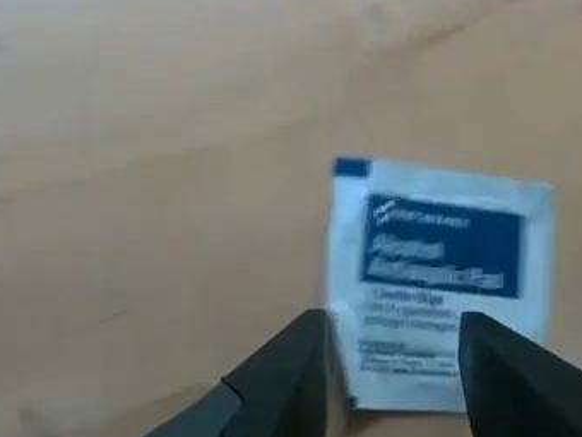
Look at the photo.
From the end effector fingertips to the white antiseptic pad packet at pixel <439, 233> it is 2.5 cm.
